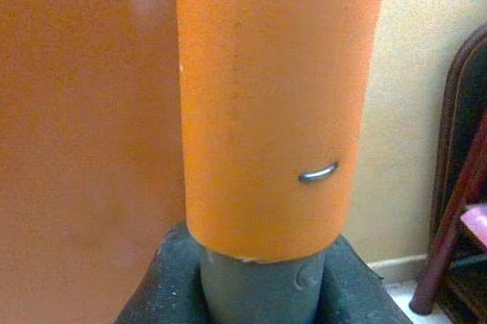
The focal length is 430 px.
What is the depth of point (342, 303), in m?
0.066
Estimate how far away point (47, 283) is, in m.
0.914
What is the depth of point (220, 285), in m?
0.065
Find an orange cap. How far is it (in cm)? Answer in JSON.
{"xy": [275, 40], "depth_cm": 5.1}
